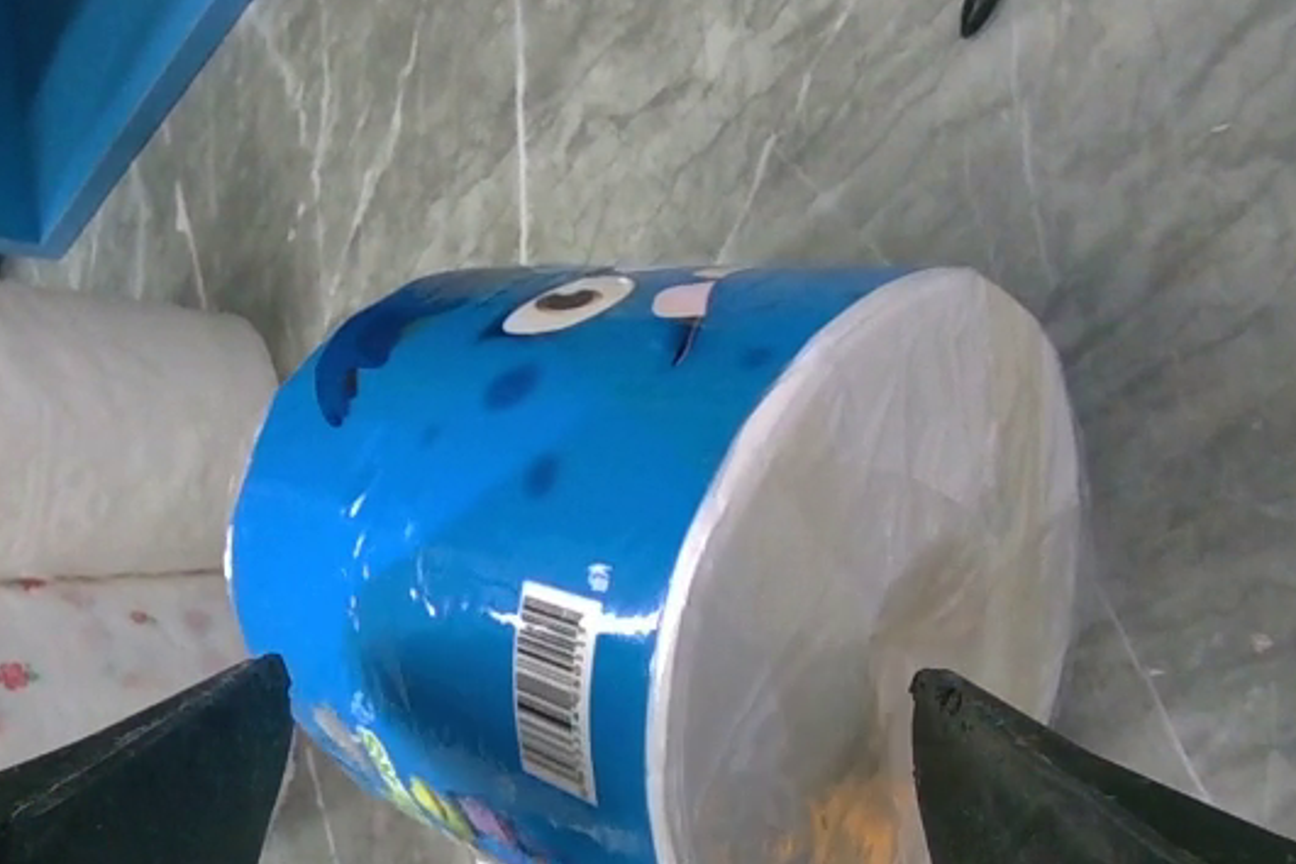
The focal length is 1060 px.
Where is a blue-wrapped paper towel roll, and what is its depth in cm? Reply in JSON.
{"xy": [655, 501], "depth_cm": 12.0}
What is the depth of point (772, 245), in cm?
23.7
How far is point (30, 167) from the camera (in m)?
0.52
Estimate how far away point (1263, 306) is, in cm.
17.2
